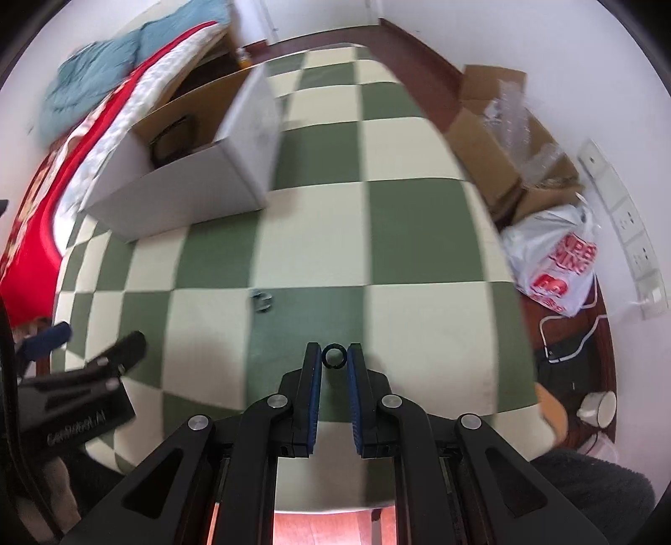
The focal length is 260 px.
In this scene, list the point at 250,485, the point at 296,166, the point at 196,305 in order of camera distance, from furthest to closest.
1. the point at 296,166
2. the point at 196,305
3. the point at 250,485

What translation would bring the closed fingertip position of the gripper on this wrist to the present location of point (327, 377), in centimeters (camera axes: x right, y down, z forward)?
(-0.4, 1.4, 0.5)

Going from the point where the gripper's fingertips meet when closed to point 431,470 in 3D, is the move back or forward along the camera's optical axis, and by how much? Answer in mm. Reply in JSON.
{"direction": "back", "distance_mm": 84}

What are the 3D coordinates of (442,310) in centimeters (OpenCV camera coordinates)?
(6.1, 1.4, 13.5)

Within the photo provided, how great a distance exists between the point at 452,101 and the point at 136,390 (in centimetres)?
124.1

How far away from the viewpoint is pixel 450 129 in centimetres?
57.3

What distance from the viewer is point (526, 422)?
104 millimetres

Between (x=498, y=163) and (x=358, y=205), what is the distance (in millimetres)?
505

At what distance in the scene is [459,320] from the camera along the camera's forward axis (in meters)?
0.132

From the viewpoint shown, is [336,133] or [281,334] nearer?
[281,334]

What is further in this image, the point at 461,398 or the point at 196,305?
the point at 196,305

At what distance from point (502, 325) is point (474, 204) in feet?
0.270

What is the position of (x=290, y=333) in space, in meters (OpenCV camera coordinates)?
(-0.025, 0.028, 0.146)

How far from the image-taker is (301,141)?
198 mm

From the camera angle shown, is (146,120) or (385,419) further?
(146,120)

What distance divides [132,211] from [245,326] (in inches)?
5.50

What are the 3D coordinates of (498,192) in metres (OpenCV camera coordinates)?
(0.374, -0.210, 0.474)

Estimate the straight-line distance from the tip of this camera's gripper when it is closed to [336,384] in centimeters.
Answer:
1.7

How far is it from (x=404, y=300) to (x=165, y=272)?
0.182 meters

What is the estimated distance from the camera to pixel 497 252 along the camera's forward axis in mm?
139

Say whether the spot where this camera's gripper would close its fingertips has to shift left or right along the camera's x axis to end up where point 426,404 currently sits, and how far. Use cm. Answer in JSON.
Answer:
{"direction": "right", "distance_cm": 4.8}

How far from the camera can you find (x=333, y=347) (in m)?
0.137

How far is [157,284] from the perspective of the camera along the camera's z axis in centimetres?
17.7

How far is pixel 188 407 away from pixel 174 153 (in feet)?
0.795

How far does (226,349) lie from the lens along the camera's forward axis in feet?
0.490

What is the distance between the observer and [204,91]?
0.166 meters

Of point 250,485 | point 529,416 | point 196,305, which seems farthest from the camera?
point 196,305
